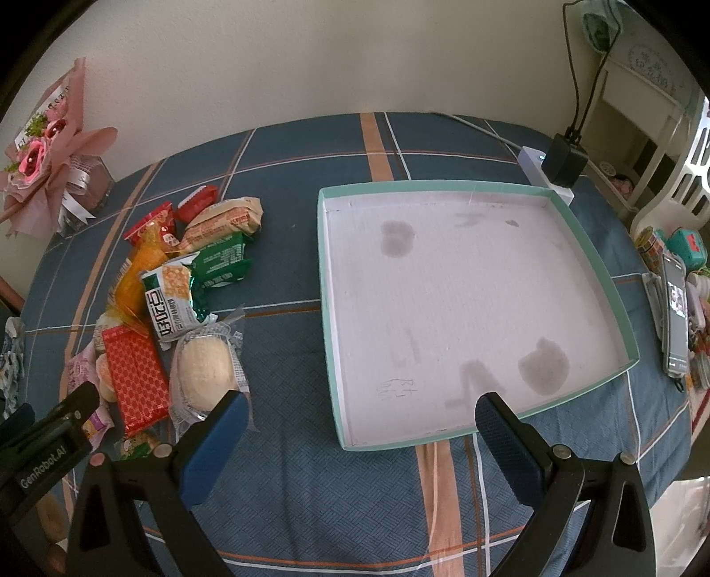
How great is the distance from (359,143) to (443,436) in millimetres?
376

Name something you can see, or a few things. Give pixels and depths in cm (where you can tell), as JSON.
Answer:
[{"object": "phone", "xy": [676, 319]}, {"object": "shallow teal-rimmed tray", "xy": [590, 248], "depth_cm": 21.7}, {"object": "black charger", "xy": [561, 164], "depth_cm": 23.3}]

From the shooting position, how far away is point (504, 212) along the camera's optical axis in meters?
0.268

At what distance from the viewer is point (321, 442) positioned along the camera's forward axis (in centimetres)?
17.4

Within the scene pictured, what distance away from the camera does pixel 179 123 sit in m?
0.340

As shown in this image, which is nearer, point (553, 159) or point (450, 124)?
point (553, 159)

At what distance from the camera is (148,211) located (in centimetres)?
30.8

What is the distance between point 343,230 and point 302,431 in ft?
0.596

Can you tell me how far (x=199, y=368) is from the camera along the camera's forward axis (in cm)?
17.3

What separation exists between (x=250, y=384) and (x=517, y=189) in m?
0.340

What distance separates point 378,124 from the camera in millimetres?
372

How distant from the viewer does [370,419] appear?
17.8 cm

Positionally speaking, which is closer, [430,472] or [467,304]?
[430,472]

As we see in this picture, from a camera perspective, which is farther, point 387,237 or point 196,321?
point 387,237

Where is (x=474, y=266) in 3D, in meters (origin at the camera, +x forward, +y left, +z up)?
(0.234, -0.106, 0.041)

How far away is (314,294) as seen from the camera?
0.748 ft

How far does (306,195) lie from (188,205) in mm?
134

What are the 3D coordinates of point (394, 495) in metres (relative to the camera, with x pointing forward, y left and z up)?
(0.154, -0.024, -0.125)
